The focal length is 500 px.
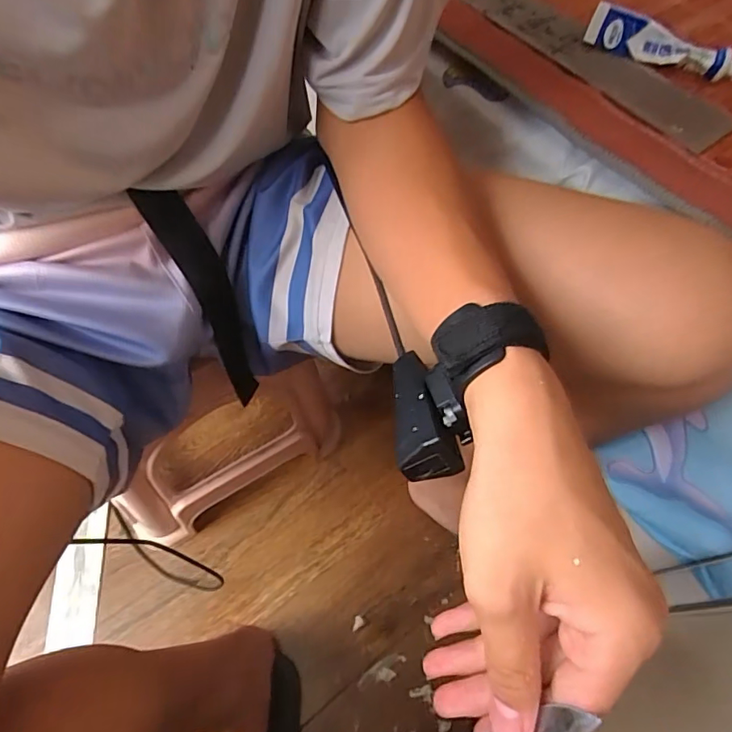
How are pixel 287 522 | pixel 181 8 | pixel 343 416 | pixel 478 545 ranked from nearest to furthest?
pixel 478 545, pixel 181 8, pixel 287 522, pixel 343 416

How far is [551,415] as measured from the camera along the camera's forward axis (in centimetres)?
20.6

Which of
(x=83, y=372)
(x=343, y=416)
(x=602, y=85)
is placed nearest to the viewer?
(x=83, y=372)

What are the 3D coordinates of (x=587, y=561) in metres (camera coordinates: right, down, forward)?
(0.081, 0.072, 0.183)

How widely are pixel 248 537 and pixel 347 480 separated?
167 mm

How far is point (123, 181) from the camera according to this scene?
1.018 feet

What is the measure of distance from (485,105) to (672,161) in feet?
0.51

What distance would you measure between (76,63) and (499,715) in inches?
13.23

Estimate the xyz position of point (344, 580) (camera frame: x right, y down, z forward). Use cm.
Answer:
(-3.1, 30.3, 69.5)

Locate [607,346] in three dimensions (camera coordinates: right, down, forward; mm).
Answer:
(144, -11, 302)

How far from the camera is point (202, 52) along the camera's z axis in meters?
0.27

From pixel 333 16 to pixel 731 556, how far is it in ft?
1.70

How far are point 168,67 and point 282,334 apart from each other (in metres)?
0.21

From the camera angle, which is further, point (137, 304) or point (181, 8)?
point (137, 304)

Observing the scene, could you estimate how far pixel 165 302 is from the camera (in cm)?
37.9

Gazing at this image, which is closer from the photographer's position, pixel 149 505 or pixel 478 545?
pixel 478 545

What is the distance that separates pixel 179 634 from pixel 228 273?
1.689 feet

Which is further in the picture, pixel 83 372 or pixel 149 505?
pixel 149 505

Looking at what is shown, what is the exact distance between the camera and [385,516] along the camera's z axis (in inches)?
29.11

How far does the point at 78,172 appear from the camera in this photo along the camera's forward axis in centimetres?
28.8

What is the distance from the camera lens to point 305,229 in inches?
14.92

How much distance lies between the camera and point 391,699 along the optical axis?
24.70 inches

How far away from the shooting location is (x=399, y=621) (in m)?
0.67
